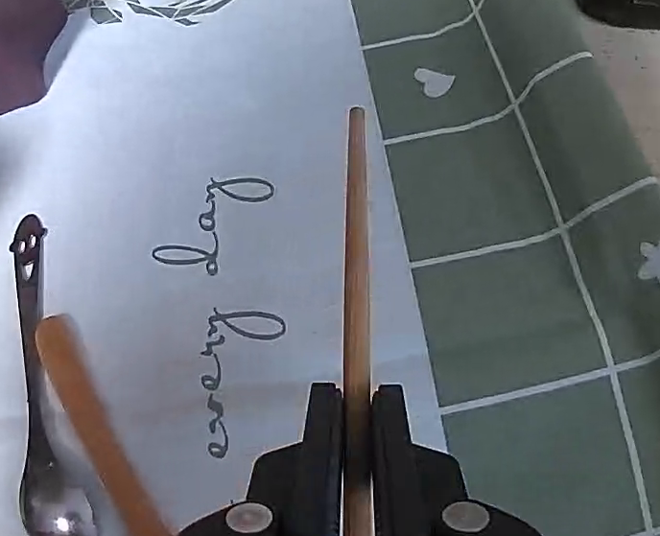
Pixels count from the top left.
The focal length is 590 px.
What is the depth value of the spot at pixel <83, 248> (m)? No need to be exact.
0.21 m
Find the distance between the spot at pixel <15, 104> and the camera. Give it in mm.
250 mm
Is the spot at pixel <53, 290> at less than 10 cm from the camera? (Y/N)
N
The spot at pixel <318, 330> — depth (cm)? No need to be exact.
18 cm
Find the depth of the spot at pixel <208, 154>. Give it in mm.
215 mm
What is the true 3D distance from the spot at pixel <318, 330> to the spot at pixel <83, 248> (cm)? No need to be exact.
10 cm
